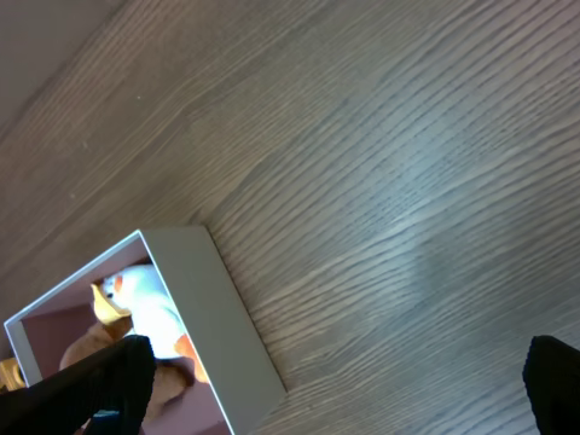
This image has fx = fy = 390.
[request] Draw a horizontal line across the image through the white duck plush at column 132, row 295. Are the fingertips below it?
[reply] Yes.
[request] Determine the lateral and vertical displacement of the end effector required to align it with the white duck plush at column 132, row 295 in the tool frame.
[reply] Go 19.3 centimeters to the left and 15.2 centimeters down.
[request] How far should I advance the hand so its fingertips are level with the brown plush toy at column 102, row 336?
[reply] Something like 22.5 centimeters.
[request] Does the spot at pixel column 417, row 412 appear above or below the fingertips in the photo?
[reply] The spot at pixel column 417, row 412 appears below the fingertips in the photo.
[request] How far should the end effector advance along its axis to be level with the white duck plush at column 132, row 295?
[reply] 23.3 centimeters along the approach axis.
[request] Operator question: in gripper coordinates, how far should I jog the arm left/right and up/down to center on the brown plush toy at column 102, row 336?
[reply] The sideways and vertical offset from the gripper's axis to the brown plush toy at column 102, row 336 is 22.9 centimeters to the left and 19.6 centimeters down.
